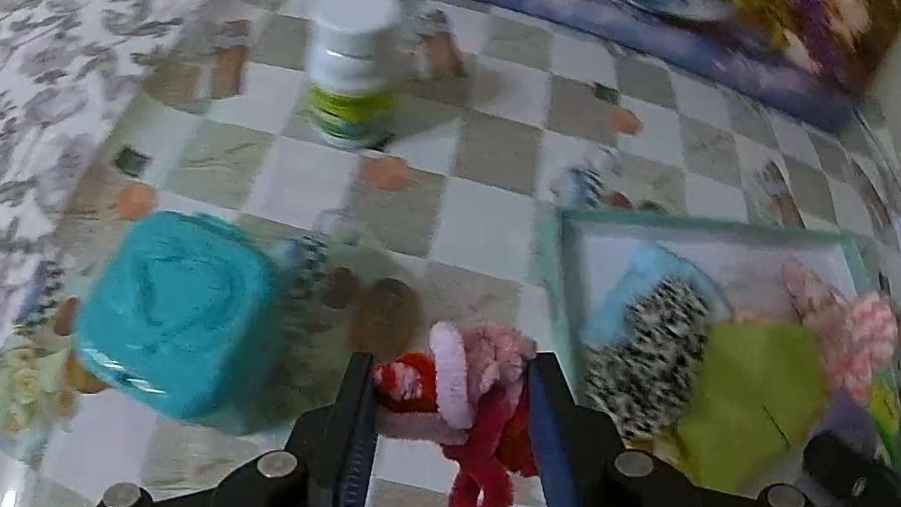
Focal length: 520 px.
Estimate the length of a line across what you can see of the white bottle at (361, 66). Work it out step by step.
Physical span ~ 5.5 cm
Edge pixels: (306, 63), (396, 69)
Apparent span = sqrt((396 - 306)**2 + (69 - 63)**2) = 90 px
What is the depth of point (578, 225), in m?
0.329
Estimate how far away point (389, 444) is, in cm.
25.8
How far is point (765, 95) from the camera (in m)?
0.466
